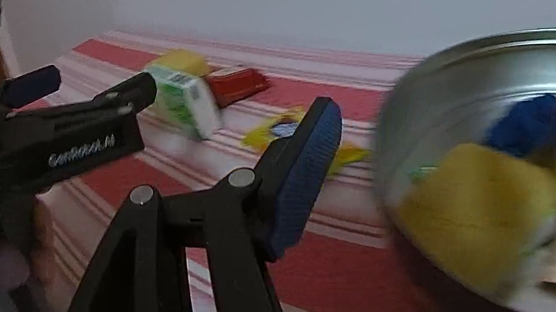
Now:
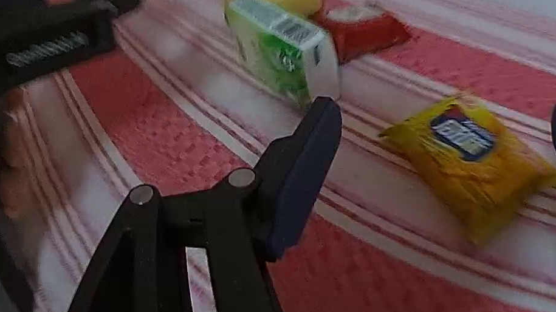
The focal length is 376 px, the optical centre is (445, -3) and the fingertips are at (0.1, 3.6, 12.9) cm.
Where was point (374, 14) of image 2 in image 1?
[240, 69]
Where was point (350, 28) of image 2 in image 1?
[223, 80]
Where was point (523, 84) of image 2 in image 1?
[352, 101]
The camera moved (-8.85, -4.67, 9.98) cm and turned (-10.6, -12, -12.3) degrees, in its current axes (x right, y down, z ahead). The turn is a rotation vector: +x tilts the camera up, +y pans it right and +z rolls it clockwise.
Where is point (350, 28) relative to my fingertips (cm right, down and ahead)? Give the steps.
Same point in image 1: (223, 80)
Lens distortion: too large to triangulate
Estimated depth ≈ 28.0 cm
Right of the camera ≈ -7.2 cm
Down from the camera ≈ 2.4 cm
Offset = (right, down, depth) − fingertips = (-7.2, 2.4, 28.0) − (0.1, 3.6, 12.9) = (-7.3, -1.2, 15.1) cm
Between the fingers? no
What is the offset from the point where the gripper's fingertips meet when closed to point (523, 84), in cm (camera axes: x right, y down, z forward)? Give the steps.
Same point in image 1: (352, 101)
Lens distortion: too large to triangulate
Estimated depth ≈ 29.3 cm
Right of the camera ≈ 6.3 cm
Down from the camera ≈ 7.0 cm
Offset = (right, down, depth) − fingertips = (6.3, 7.0, 29.3) − (0.1, 3.6, 12.9) = (6.2, 3.4, 16.4) cm
Between the fingers? no
